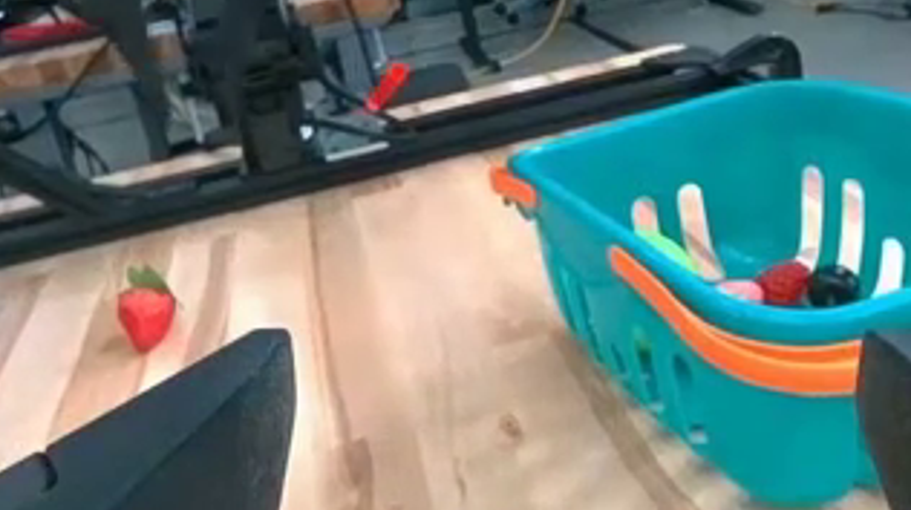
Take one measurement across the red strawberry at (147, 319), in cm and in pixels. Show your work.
Real size ≈ 5.2 cm
Edges: (147, 266), (147, 352)
Apparent size = 352 - 266 = 86 px
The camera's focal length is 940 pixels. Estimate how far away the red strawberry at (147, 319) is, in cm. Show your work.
Distance from the camera = focal length · real size / apparent size = 940 · 5.2 / 86 = 56.8 cm
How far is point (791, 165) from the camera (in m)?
0.46
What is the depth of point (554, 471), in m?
0.37
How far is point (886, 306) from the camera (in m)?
0.27
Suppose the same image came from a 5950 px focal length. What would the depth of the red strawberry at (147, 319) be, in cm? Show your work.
Distance from the camera = focal length · real size / apparent size = 5950 · 5.2 / 86 = 359.8 cm
